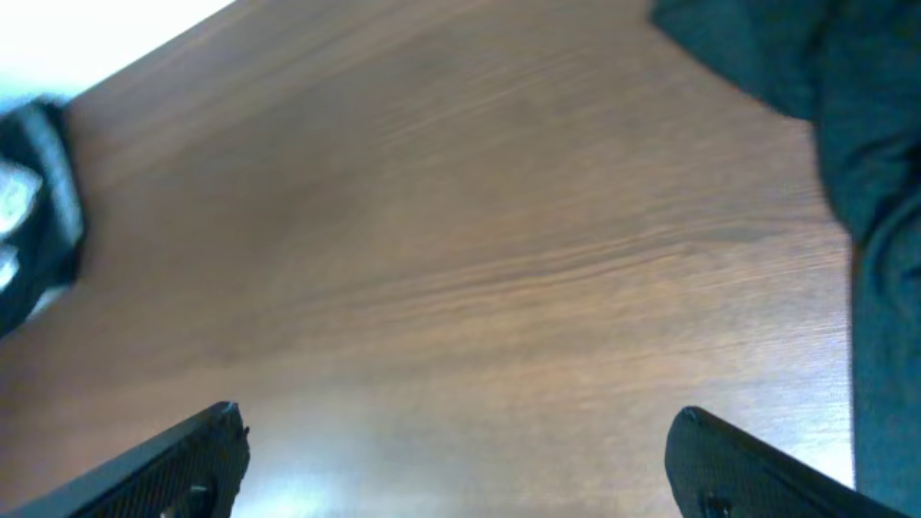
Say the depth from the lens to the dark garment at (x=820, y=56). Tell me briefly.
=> 330 millimeters from the camera.
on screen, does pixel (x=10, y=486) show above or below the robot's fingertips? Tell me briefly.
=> Pixel (x=10, y=486) appears below the robot's fingertips in the frame.
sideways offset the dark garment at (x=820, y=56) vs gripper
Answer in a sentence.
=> It comes to 259 millimeters to the right.
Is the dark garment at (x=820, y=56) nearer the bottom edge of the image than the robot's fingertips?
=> No.
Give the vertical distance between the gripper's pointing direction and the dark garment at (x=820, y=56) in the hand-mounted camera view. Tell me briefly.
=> 65 millimeters up in the wrist view.
